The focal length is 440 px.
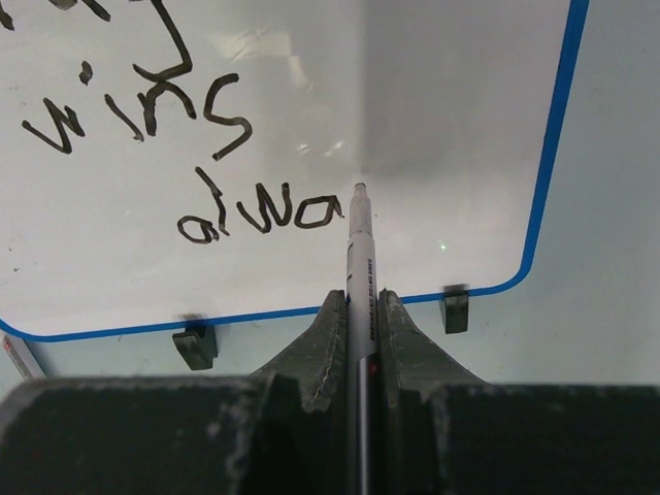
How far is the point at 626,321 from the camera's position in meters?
0.25

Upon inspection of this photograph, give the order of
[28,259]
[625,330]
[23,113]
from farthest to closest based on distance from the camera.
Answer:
[625,330] > [28,259] > [23,113]

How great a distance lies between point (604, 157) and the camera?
258mm

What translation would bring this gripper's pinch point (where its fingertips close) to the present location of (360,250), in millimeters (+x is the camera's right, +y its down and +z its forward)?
(-2, -17, 3)

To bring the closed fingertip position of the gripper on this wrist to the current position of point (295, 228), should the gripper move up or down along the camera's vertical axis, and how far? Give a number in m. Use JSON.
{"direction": "up", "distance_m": 0.027}

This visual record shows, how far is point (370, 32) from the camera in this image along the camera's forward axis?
14.4 cm

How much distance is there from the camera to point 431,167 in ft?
0.60

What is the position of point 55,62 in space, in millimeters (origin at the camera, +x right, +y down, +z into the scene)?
(-91, -62, 155)

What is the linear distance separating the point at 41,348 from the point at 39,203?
14.1cm

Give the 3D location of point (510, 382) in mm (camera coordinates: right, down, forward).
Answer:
(111, 82, 261)

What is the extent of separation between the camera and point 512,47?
146 mm

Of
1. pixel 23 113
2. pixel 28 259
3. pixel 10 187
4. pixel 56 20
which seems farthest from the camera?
pixel 28 259

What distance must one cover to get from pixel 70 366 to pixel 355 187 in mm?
233

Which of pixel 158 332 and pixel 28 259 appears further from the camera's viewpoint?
pixel 158 332

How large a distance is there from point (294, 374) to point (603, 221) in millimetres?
250

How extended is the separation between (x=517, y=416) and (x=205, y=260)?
0.685ft

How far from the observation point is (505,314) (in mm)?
262

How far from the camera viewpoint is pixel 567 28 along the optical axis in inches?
5.54

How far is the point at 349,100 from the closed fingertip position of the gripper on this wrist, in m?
0.07

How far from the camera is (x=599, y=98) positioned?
0.26 metres

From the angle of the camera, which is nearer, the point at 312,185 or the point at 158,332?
the point at 312,185

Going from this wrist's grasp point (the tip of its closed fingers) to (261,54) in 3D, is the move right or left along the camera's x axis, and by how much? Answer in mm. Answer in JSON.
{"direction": "left", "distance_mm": 35}

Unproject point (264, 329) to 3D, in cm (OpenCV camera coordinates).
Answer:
(-4.0, 5.1, 28.0)

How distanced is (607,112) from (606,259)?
0.09m

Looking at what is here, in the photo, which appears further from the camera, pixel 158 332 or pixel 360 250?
pixel 158 332

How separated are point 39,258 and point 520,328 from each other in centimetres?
26.2

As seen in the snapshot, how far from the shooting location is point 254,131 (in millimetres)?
173
